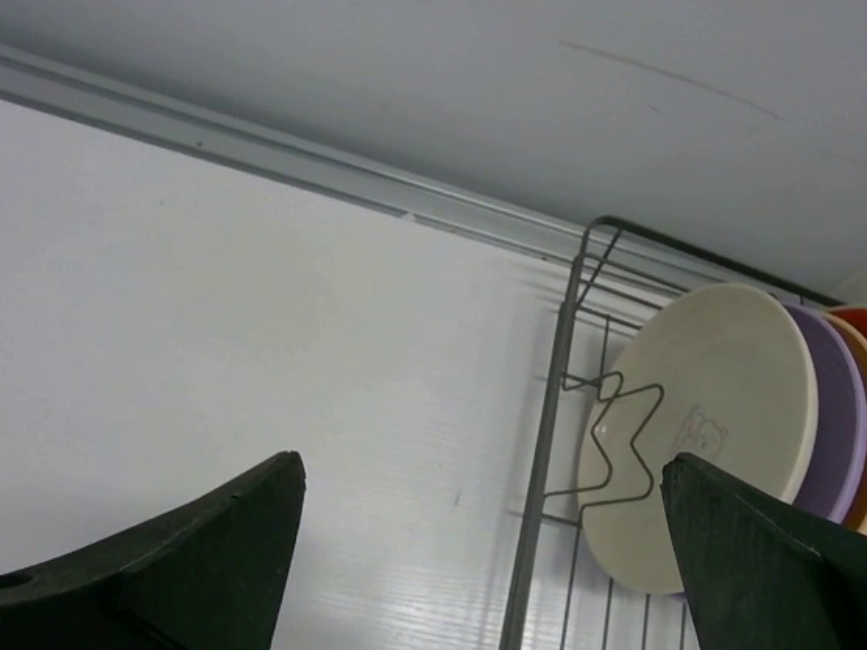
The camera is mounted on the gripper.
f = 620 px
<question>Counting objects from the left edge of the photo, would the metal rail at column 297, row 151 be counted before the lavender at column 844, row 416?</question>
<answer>Yes.</answer>
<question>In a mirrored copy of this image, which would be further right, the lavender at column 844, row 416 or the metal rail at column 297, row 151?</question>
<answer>The metal rail.</answer>
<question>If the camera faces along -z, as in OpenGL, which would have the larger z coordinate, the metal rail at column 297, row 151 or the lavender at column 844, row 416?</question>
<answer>The lavender.</answer>
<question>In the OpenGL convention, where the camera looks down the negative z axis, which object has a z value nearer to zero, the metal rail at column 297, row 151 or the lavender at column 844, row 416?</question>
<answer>The lavender.</answer>
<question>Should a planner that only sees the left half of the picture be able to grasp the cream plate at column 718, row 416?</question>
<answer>No.</answer>
